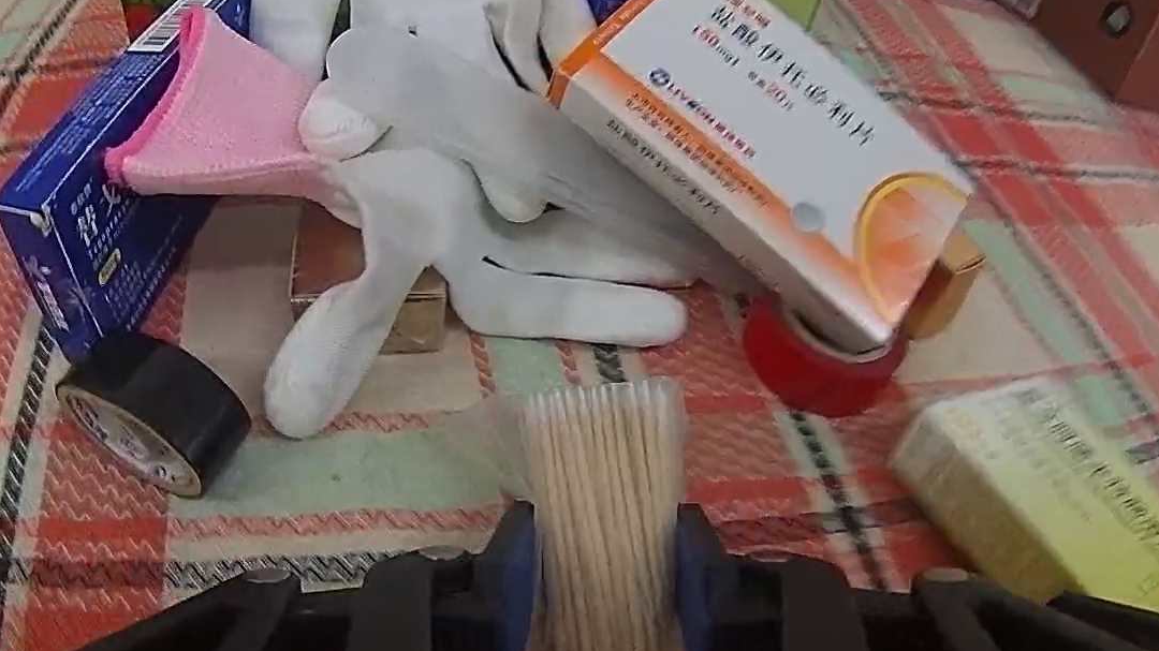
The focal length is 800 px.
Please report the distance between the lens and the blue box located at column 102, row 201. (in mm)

158 millimeters or so.

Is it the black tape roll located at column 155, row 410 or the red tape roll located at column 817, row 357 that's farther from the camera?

The red tape roll.

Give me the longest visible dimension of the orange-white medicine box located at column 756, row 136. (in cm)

Roughly 11.2 centimeters at its longest.

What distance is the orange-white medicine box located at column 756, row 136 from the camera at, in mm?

It's roughly 208 millimeters from the lens.

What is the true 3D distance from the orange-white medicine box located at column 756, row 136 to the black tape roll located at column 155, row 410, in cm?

Around 16.2 centimeters.

